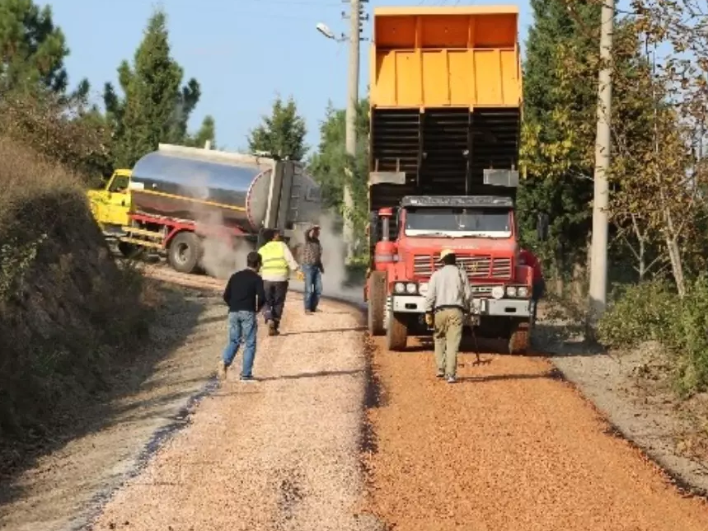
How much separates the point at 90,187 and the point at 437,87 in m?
16.8

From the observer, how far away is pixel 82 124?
37.2 meters

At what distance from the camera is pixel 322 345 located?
24041mm

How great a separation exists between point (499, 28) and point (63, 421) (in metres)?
10.5

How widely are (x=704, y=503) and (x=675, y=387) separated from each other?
7.39 m

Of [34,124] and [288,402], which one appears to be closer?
[288,402]

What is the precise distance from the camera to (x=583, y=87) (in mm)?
29904

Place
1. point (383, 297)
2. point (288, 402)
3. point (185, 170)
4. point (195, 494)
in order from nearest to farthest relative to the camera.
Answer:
point (195, 494), point (288, 402), point (383, 297), point (185, 170)

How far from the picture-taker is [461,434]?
1618cm

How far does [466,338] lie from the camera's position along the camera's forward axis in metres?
25.1

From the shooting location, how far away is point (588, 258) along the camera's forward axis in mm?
37582

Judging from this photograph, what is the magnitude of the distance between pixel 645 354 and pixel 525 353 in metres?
1.93

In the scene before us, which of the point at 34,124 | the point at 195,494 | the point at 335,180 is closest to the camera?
the point at 195,494

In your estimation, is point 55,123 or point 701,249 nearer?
point 701,249

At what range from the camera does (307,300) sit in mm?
29260

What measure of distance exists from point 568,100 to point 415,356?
441 inches

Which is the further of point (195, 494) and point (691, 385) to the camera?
point (691, 385)

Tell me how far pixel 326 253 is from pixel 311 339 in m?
21.8

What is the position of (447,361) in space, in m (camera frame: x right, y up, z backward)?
(1.27, -1.29, -19.97)

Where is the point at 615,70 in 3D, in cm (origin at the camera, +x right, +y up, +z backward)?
(397, 296, -2256)

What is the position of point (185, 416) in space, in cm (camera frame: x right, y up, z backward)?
(-195, -175, -1717)

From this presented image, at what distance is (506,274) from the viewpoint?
74.7 ft

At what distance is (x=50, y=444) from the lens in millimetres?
16825
